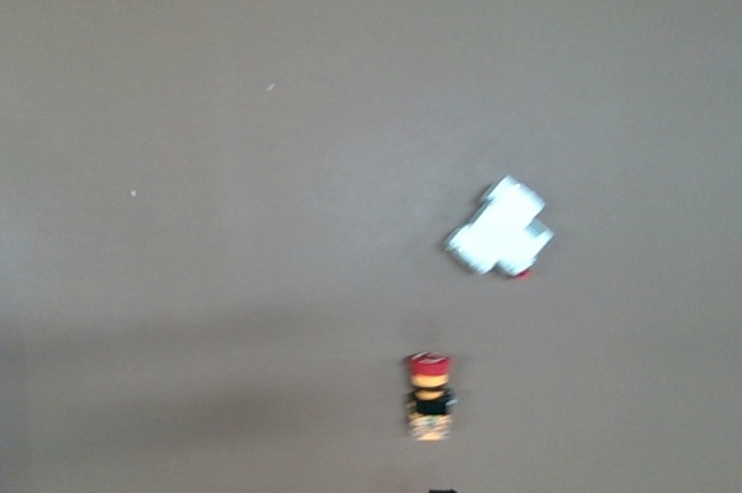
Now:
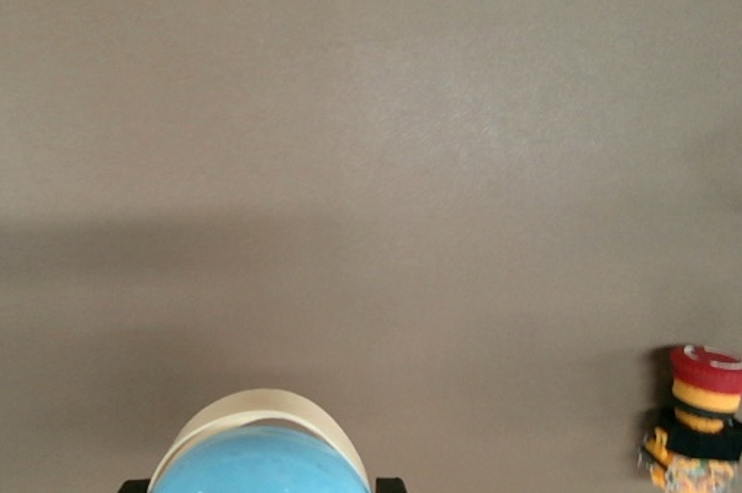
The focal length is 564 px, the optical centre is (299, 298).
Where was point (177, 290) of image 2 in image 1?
[142, 344]
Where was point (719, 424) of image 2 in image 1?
[437, 394]
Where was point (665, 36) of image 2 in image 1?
[378, 193]
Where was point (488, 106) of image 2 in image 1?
[293, 236]
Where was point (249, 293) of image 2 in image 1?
[180, 343]
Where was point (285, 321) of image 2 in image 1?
[200, 356]
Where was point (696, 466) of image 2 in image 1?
[427, 419]
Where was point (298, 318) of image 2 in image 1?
[207, 354]
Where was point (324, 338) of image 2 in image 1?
[222, 364]
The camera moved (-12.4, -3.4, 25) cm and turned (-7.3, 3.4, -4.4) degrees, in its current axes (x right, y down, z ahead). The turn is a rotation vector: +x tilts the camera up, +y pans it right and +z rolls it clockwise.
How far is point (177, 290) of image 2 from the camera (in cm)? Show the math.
Match in image 1: (142, 344)
Lens distortion: small
Without the rotation = (142, 344) rotated by (7.3, -3.4, 4.4) degrees = (105, 259)
Disparity in x = 105 - 177 = -72 px
Pixels from centre = 105 - 299 = -194 px
Depth = (focal length · move right - pixels from centre · move ahead) / disparity = (564 · (-12.4) - (-194) · 25) / (-72) = (-6993.6 - (-4850)) / (-72) = -2143.6 / (-72) = 29.8 cm
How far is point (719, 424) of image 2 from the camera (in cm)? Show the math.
Match in image 1: (437, 394)
Lens distortion: small
Without the rotation = (437, 394) rotated by (7.3, -3.4, 4.4) degrees = (395, 329)
Disparity in x = 395 - 719 = -324 px
Pixels from centre = 395 - 299 = 96 px
Depth = (focal length · move right - pixels from centre · move ahead) / disparity = (564 · (-12.4) - 96 · 25) / (-324) = (-6993.6 - 2400) / (-324) = -9393.6 / (-324) = 29.0 cm
